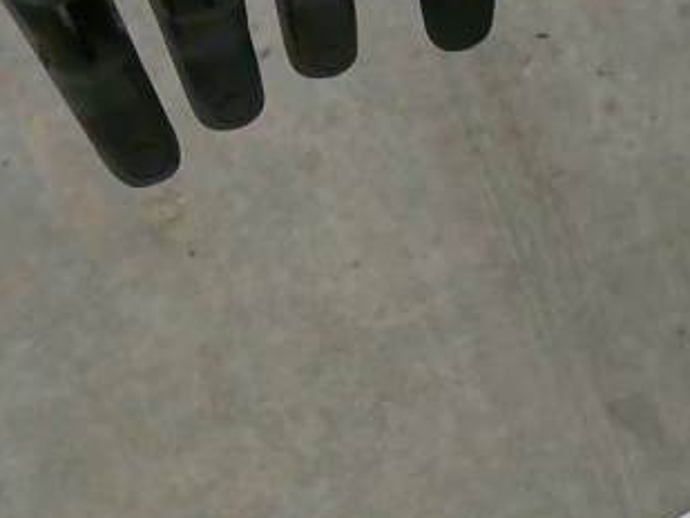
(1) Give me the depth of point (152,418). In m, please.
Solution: 0.688 m
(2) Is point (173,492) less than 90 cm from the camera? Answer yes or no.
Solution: yes
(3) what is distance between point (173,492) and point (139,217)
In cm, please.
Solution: 21.0 cm
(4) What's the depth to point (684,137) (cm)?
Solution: 72.7 cm
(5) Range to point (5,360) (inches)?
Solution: 26.7 in
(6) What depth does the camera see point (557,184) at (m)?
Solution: 0.717 m
